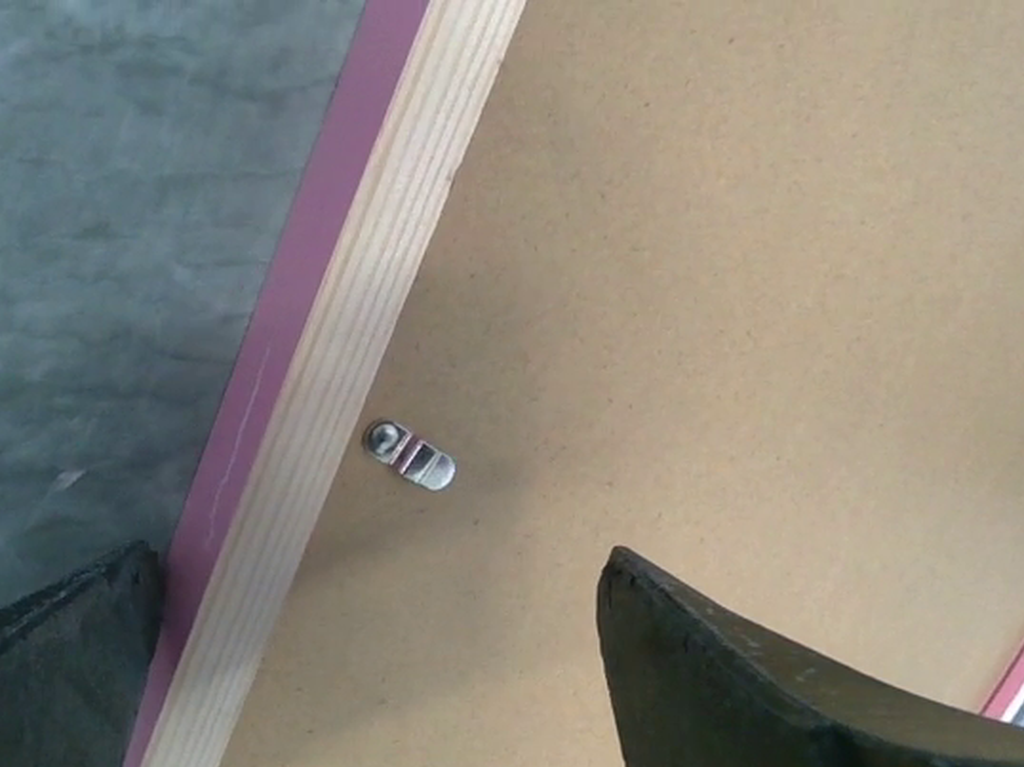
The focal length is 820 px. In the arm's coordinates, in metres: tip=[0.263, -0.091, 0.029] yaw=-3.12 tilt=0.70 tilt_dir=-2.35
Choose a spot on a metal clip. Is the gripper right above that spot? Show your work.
Metal clip: pixel (396, 448)
Where the gripper would land: (327, 514)
Offset right in the picture ≈ 0.015 m
Offset up in the picture ≈ 0.012 m
Picture right, in the arm's axes = (cos(yaw), sin(yaw)) = (cos(-3.12), sin(-3.12)) = (-1.000, -0.022)
Picture up, in the arm's axes = (-sin(yaw), cos(yaw)) = (0.022, -1.000)
Move = offset right * picture right + offset up * picture up = 0.015 * (-1.000, -0.022) + 0.012 * (0.022, -1.000) = (-0.015, -0.012) m
Target = tip + move = (0.263, -0.091) + (-0.015, -0.012) = (0.248, -0.103) m
Length of the move = sqrt((-0.015)^2 + (-0.012)^2) = 0.019 m
Lined up (within 0.02 m)? 0.019 < 0.02, so yes
